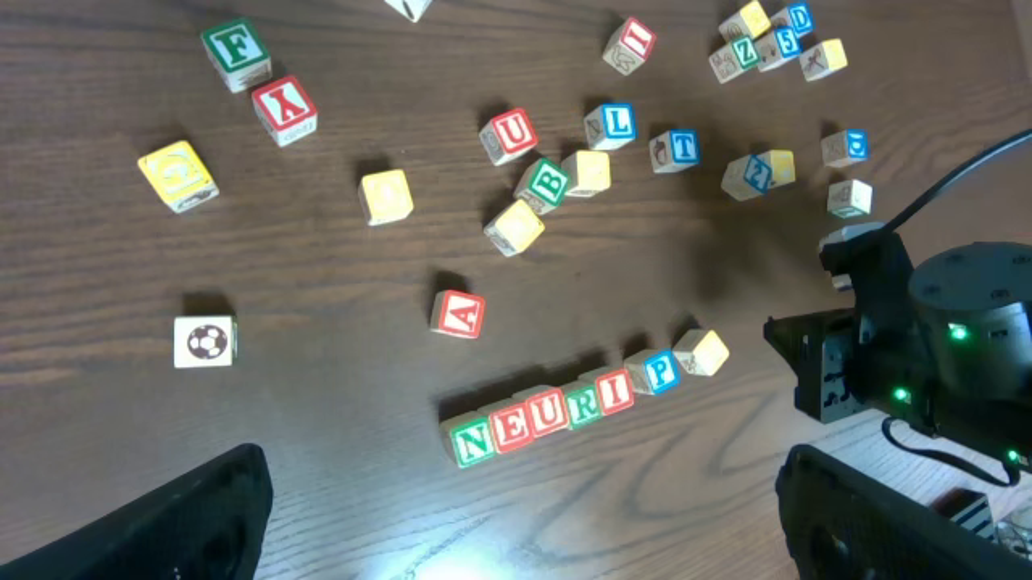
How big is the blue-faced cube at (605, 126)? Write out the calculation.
Physical size ≈ 4.2 cm
Edges: (585, 130), (635, 122)
Size in pixels = sqrt((635 - 585)^2 + (130 - 122)^2) = 51 px
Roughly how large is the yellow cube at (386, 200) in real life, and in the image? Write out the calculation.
Physical size ≈ 3.4 cm
Edges: (379, 172), (391, 220)
Size in pixels = sqrt((391 - 379)^2 + (220 - 172)^2) = 49 px
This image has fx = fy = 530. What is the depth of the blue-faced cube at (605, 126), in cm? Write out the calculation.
Distance from the camera = focal length * physical size / size in pixels = 530 * 4.2 / 51 = 43.6 cm
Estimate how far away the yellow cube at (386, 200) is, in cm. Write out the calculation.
Distance from the camera = focal length * physical size / size in pixels = 530 * 3.4 / 49 = 36.8 cm
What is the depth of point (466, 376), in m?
0.406
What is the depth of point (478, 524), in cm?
40.1
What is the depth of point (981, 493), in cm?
61.9
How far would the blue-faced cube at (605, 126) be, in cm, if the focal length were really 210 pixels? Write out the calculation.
Distance from the camera = focal length * physical size / size in pixels = 210 * 4.2 / 51 = 17.3 cm
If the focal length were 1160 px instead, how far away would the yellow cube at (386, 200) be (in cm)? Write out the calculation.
Distance from the camera = focal length * physical size / size in pixels = 1160 * 3.4 / 49 = 80.5 cm
